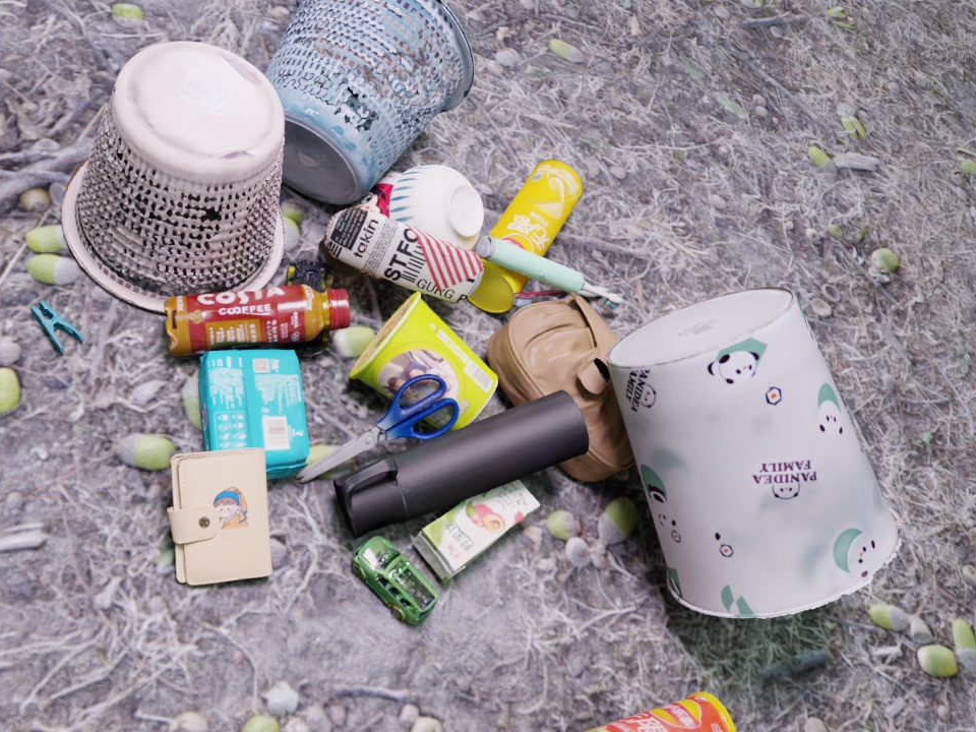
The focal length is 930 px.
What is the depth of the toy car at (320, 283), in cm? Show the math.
Edge pixels: (308, 259), (308, 357)
Physical size parallel to the image plane ≈ 10.2 cm
Size in the image = 357 - 259 = 98 px
Distance from the camera = focal length × physical size / size in the image = 930 × 10.2 / 98 = 96.8 cm
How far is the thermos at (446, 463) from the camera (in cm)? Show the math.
Edge pixels: (341, 513), (583, 416)
Physical size parallel to the image plane ≈ 24.7 cm
Size in the image = √((583 - 341)² + (513 - 416)²) = 261 px
Distance from the camera = focal length × physical size / size in the image = 930 × 24.7 / 261 = 88.0 cm
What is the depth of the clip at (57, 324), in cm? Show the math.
Edge pixels: (31, 306), (63, 354)
Physical size parallel to the image plane ≈ 5.4 cm
Size in the image = √((63 - 31)² + (354 - 306)²) = 58 px
Distance from the camera = focal length × physical size / size in the image = 930 × 5.4 / 58 = 86.6 cm
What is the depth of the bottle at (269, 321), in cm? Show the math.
Edge pixels: (164, 328), (349, 307)
Physical size parallel to the image plane ≈ 18.1 cm
Size in the image = √((349 - 164)² + (328 - 307)²) = 186 px
Distance from the camera = focal length × physical size / size in the image = 930 × 18.1 / 186 = 90.5 cm
